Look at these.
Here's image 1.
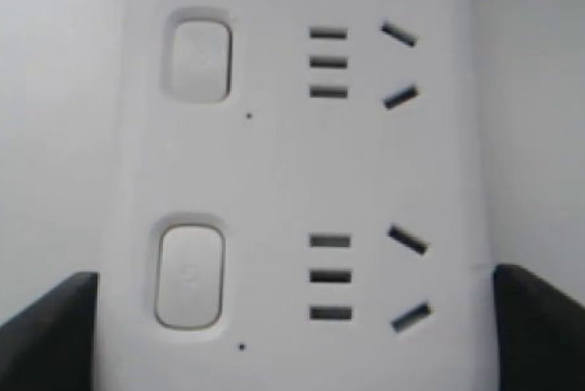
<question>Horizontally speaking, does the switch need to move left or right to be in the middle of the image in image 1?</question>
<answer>right</answer>
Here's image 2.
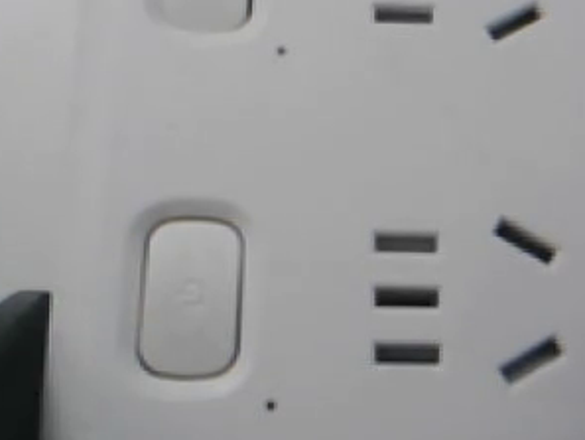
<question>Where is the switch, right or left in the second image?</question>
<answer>left</answer>
